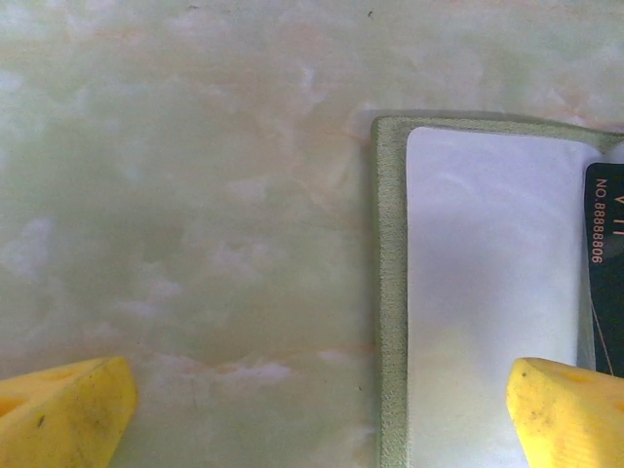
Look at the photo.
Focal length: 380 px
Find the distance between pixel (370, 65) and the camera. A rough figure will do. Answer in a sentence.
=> The camera is separated from pixel (370, 65) by 0.11 metres.
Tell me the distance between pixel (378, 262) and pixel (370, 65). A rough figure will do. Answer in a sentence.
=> The 3D distance between pixel (378, 262) and pixel (370, 65) comes to 0.06 metres.
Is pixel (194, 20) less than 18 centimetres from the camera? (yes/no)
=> Yes.
